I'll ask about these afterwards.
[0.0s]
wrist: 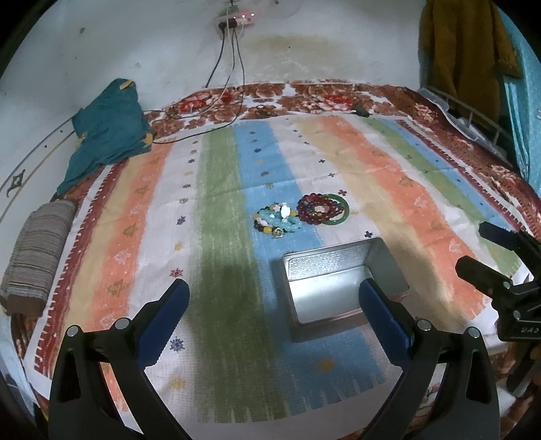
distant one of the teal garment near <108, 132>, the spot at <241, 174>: the teal garment near <108, 132>
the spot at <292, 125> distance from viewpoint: 67 centimetres
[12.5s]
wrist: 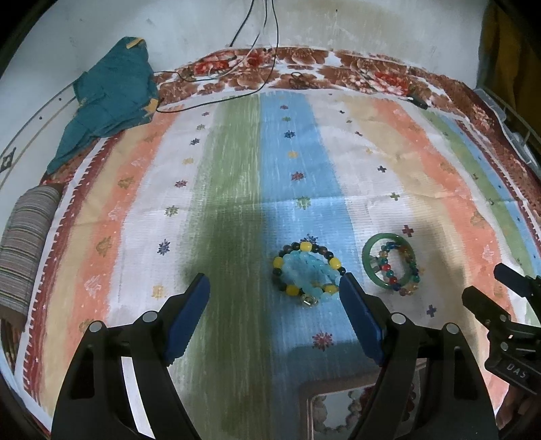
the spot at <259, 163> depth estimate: 33 centimetres
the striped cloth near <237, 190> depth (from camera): 30 centimetres
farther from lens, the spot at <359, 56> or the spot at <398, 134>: the spot at <359, 56>
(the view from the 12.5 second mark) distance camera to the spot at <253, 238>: 25 centimetres
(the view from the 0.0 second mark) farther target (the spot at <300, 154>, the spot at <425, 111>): the spot at <425, 111>
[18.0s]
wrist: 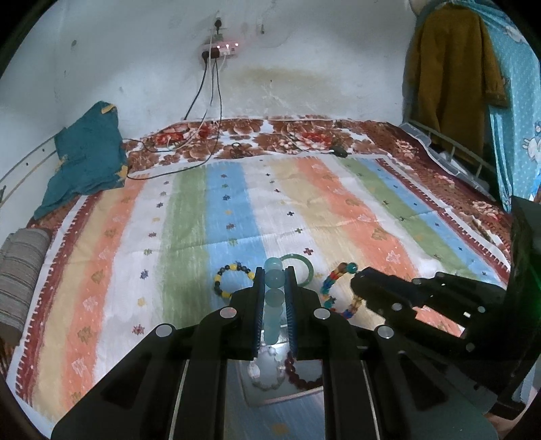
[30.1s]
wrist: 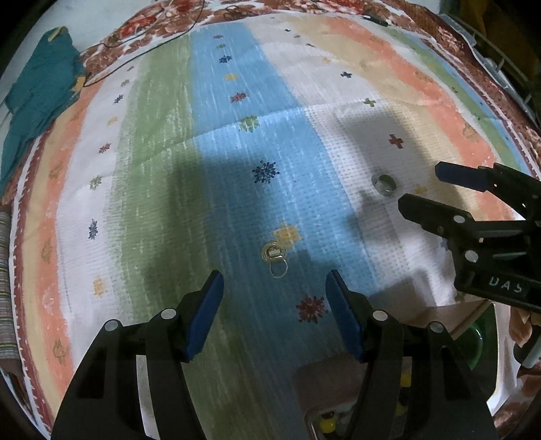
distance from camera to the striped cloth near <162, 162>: 18 centimetres
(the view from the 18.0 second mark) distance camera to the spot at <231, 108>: 89 centimetres
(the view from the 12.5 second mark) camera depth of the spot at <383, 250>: 23 centimetres
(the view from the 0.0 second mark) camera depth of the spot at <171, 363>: 20 centimetres
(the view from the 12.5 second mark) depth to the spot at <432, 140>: 38 centimetres
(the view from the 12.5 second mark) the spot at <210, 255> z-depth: 24 centimetres
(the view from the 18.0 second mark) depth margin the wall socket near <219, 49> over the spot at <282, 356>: 38 centimetres
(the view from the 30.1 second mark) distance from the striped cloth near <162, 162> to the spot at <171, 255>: 9 centimetres
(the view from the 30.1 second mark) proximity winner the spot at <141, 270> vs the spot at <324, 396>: the spot at <324, 396>
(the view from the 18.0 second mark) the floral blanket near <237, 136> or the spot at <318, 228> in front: the spot at <318, 228>
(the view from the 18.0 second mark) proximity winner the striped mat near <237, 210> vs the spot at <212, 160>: the striped mat near <237, 210>
